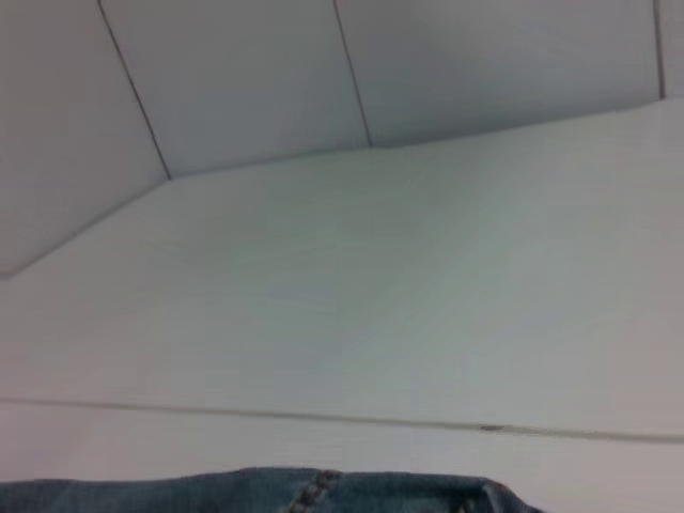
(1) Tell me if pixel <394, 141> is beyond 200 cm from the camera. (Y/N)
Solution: N
